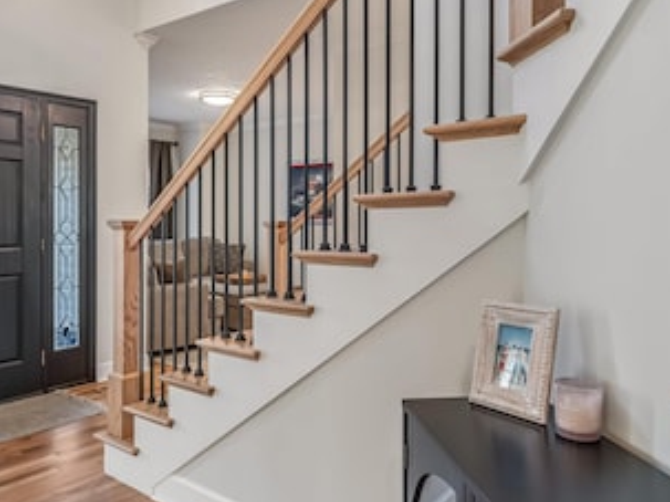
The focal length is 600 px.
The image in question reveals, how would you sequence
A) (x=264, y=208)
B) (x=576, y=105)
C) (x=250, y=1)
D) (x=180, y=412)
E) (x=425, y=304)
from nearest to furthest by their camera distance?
(x=576, y=105) → (x=425, y=304) → (x=180, y=412) → (x=250, y=1) → (x=264, y=208)

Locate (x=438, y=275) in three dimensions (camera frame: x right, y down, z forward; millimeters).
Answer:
(295, 65, 1736)

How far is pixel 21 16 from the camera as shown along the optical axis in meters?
3.80

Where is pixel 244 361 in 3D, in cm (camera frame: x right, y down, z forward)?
(-34, 40, 223)

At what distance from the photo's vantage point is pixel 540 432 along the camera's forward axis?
4.30 feet

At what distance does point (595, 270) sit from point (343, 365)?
91 cm

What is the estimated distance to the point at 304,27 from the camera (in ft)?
6.70

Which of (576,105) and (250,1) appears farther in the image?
(250,1)

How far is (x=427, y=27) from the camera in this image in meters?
2.43

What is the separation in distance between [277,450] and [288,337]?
0.42m

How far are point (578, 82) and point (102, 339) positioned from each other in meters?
3.93

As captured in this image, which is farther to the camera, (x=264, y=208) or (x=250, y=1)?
(x=264, y=208)

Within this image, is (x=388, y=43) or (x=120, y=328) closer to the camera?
(x=388, y=43)

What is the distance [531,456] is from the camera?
1189mm

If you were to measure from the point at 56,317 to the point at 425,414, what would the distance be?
136 inches

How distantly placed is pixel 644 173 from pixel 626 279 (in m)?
0.21

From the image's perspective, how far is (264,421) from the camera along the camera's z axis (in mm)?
2222

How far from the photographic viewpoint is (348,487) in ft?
6.46

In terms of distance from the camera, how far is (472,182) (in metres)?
1.68

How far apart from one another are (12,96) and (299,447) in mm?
3073

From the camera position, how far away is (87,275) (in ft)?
14.0

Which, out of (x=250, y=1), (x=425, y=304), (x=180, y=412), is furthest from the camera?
(x=250, y=1)

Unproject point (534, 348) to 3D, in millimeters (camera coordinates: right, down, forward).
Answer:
(445, 214, 1379)
